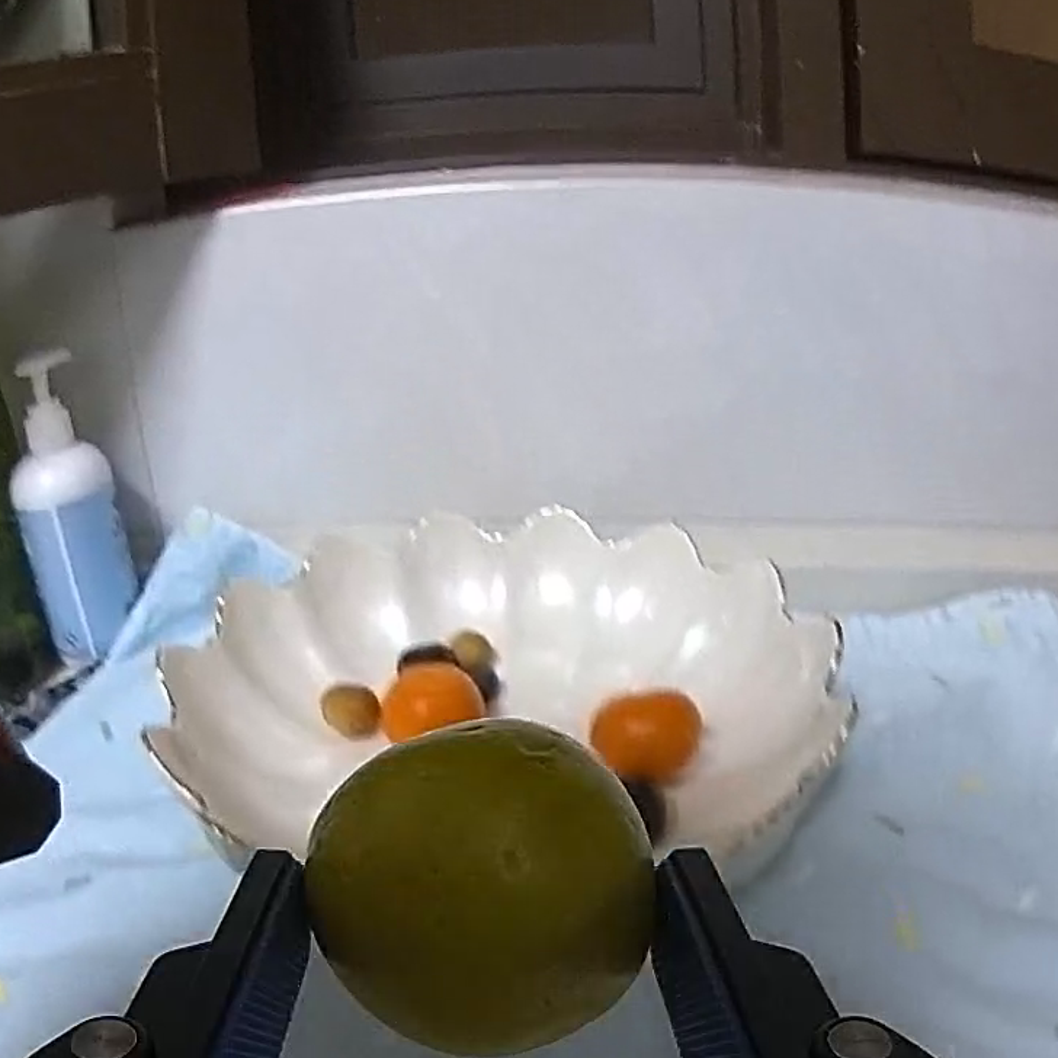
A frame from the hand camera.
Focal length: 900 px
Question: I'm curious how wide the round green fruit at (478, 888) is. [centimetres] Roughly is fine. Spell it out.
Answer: five centimetres

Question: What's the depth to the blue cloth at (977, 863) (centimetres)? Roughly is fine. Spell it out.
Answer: thirty-two centimetres

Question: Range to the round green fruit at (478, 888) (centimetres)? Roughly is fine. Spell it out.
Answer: ten centimetres

